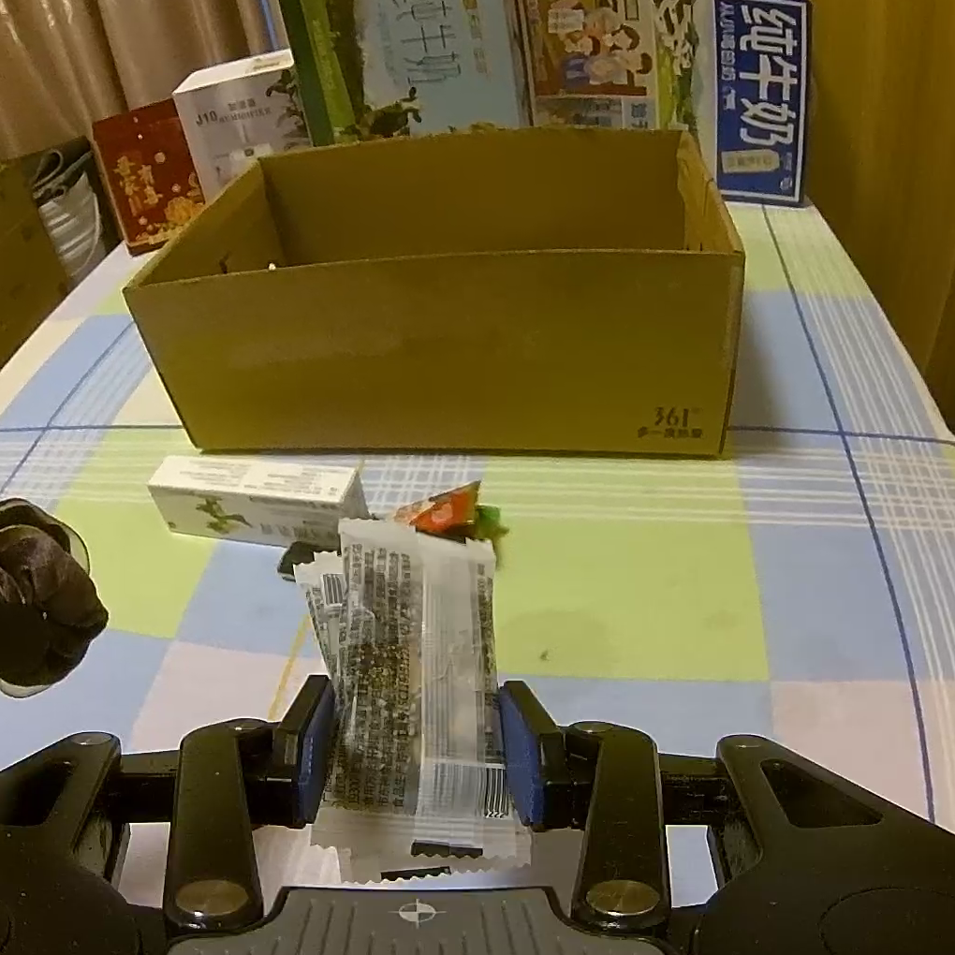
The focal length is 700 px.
- Would a photo of the white box near (207, 494) taken from the same distance as one of the carton near (498, 287) show it larger?
- No.
- Would it be wrong to call the white box near (207, 494) the smaller one compared with the carton near (498, 287)?
- No.
- If a spotlight crossed the photo starting at the right edge, would it light the white box near (207, 494) after or before lighting the centre?
- After.
